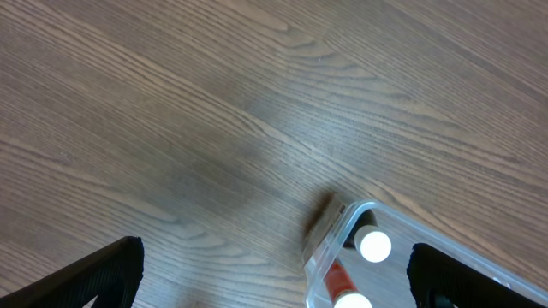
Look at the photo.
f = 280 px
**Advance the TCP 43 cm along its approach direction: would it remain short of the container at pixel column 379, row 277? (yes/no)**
No

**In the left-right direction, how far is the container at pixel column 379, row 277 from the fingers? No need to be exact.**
Close to 14 cm to the right.

